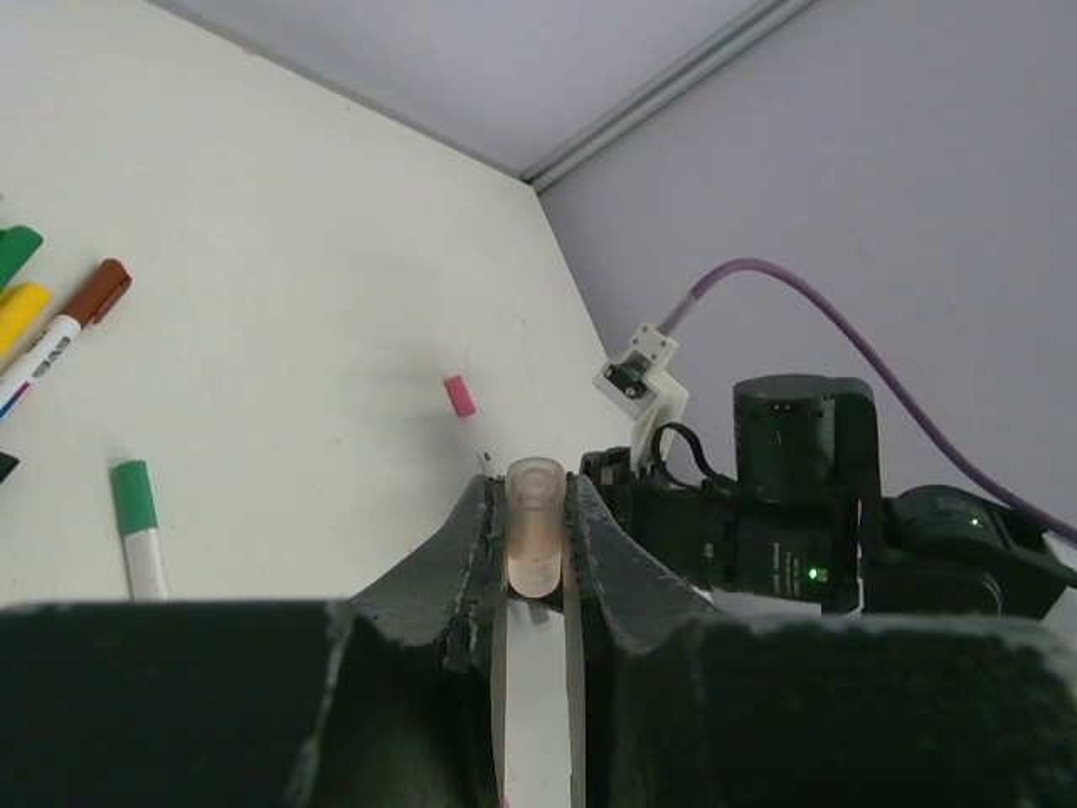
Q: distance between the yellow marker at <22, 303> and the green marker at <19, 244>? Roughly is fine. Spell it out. One inch
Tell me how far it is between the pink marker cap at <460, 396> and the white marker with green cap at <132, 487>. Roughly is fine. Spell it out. Ten inches
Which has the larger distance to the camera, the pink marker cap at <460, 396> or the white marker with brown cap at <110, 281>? The pink marker cap
